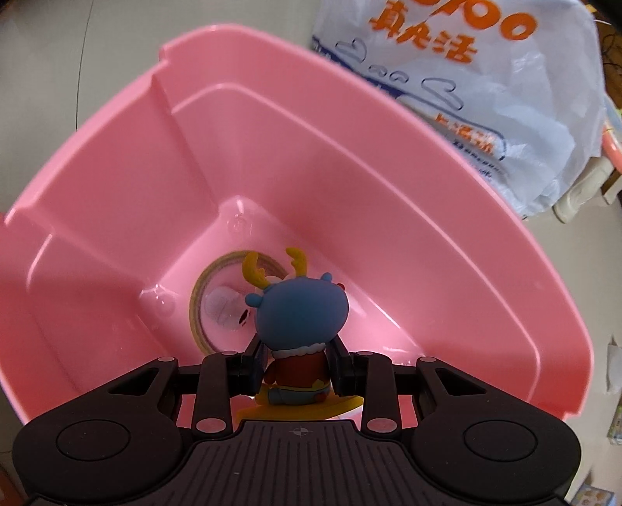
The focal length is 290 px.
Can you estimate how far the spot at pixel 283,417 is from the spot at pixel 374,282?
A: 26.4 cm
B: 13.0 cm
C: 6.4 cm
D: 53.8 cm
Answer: B
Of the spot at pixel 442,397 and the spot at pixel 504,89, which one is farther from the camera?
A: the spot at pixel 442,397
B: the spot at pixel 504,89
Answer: B
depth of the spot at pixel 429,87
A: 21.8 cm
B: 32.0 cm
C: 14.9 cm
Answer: A
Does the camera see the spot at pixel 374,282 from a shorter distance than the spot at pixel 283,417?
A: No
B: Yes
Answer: A
